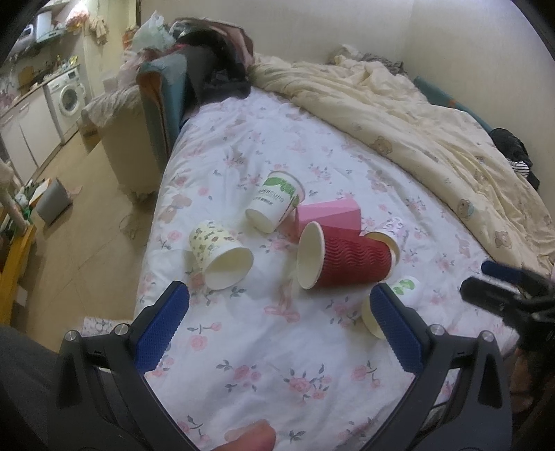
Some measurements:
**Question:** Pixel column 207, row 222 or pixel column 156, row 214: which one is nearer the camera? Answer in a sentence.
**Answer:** Pixel column 207, row 222 is in front.

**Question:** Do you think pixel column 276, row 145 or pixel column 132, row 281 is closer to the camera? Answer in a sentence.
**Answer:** Pixel column 276, row 145 is closest.

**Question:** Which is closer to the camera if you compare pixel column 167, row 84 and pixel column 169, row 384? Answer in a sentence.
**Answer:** Pixel column 169, row 384 sits closer.

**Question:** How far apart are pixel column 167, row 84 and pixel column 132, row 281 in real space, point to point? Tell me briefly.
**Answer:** Around 73.2 centimetres, point to point.

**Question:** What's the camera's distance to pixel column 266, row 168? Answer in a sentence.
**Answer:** It's roughly 43.7 centimetres from the lens.

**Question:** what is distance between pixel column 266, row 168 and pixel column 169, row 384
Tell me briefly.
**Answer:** Looks like 41.1 centimetres.

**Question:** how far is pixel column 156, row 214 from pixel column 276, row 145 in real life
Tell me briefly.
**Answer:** About 31.8 centimetres, straight-line.

